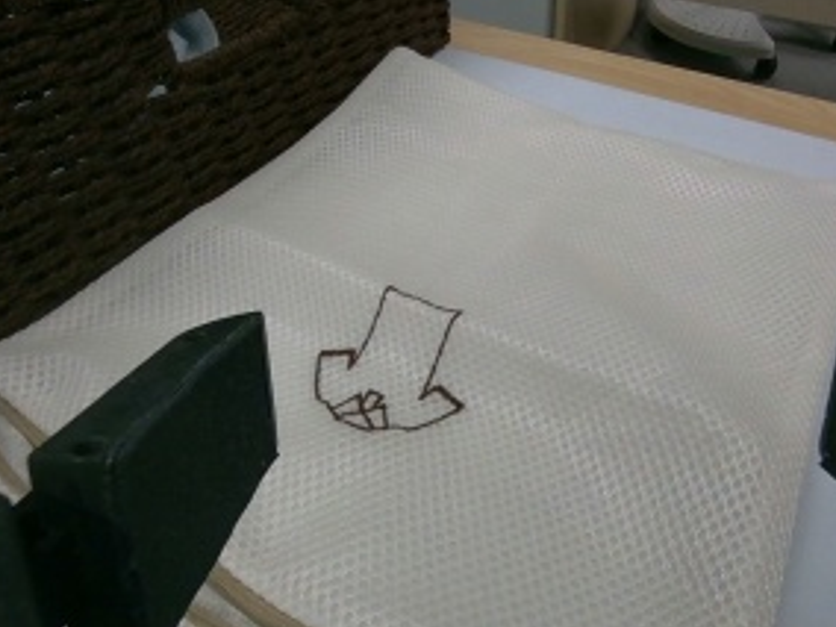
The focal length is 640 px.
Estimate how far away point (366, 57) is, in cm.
39.0
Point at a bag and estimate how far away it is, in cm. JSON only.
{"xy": [575, 242], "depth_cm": 29.9}
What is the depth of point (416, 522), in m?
0.202
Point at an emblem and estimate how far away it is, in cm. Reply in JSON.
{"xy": [390, 369], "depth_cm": 24.6}
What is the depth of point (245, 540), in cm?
19.9
